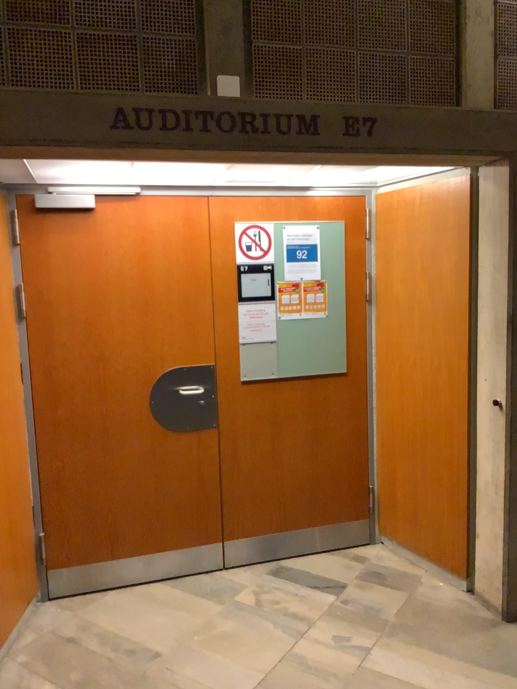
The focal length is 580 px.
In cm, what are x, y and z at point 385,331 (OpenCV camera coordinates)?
(73, -3, 329)

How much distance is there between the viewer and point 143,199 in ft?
9.56

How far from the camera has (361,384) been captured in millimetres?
3377

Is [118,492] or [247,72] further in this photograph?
[118,492]

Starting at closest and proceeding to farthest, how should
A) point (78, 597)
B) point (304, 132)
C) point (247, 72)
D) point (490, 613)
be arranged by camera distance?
point (304, 132)
point (247, 72)
point (490, 613)
point (78, 597)

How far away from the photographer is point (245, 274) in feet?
10.2

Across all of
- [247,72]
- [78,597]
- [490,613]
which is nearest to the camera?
[247,72]

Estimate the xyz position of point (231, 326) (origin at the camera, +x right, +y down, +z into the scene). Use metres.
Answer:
(-0.14, -0.06, 3.12)

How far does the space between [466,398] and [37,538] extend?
2268 mm

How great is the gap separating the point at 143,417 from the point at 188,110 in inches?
63.6

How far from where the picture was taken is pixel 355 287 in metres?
3.30

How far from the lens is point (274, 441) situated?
10.7 ft

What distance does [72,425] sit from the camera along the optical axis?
9.65 feet

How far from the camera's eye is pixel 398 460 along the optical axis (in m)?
3.27

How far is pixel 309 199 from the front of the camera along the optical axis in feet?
10.3

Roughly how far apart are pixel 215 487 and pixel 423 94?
2.25m

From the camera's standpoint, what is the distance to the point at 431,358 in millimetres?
2998

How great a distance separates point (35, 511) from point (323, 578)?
154 cm

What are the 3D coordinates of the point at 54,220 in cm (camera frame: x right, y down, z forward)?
(-99, -57, 281)

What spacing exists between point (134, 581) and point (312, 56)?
2738 millimetres

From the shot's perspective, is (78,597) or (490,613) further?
(78,597)

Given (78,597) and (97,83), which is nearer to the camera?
(97,83)

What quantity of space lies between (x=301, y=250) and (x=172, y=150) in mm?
1220
